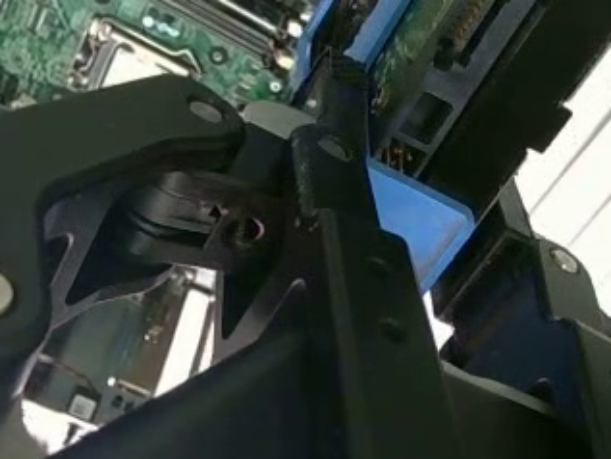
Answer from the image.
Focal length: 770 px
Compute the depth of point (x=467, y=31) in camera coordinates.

12.4 cm

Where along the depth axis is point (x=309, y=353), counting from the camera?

8.6 cm

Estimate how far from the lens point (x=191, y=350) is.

51.6 cm

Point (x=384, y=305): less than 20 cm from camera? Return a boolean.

true

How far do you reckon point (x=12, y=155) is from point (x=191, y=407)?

3.6 cm

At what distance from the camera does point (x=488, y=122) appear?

12.6 cm

